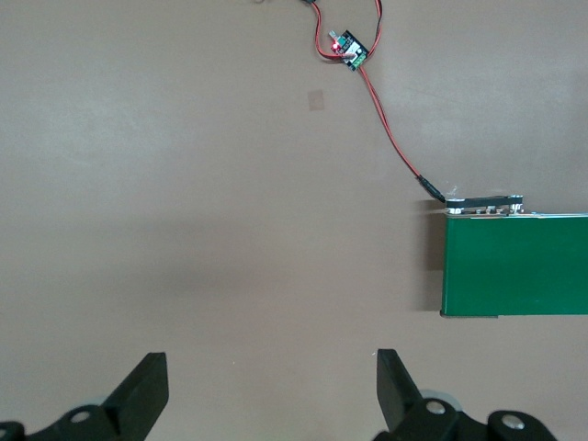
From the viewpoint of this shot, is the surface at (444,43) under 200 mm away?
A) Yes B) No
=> B) No
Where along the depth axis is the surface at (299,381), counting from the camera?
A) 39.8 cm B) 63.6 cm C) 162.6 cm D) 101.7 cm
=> B) 63.6 cm
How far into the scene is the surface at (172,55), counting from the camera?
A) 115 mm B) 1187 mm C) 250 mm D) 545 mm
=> D) 545 mm
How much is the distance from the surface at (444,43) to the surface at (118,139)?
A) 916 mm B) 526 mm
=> B) 526 mm
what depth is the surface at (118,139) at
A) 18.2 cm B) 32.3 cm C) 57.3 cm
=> C) 57.3 cm
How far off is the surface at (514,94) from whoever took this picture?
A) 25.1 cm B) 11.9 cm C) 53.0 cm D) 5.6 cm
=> C) 53.0 cm
